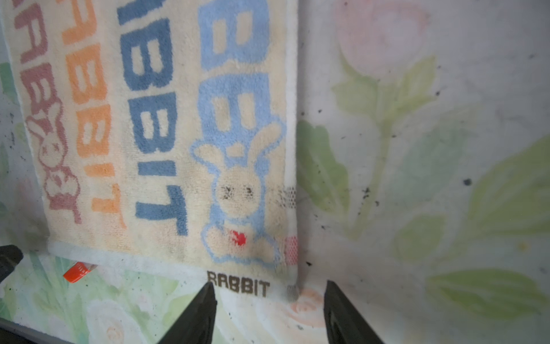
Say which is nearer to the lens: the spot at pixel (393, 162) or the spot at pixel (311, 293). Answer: spot at pixel (393, 162)
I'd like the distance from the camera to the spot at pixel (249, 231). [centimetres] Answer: 11.5
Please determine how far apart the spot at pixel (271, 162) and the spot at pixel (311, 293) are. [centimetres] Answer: 7.3
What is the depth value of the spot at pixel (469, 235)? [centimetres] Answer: 8.2
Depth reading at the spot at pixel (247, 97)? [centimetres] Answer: 10.3
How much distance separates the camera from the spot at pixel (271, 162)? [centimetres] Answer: 10.5
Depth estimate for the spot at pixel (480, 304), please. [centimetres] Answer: 8.4
